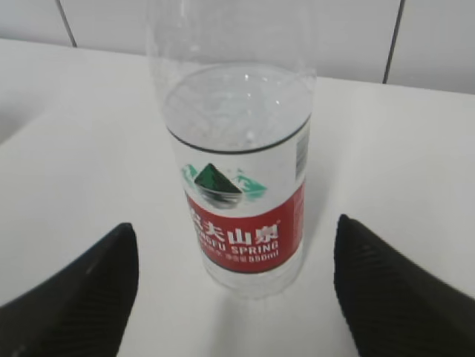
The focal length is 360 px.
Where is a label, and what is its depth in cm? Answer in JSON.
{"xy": [245, 195], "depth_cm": 15.5}
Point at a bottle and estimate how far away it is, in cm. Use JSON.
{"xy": [254, 181], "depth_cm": 15.2}
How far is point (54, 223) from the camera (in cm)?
28.3
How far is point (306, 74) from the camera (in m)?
0.416
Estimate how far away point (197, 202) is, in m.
0.168
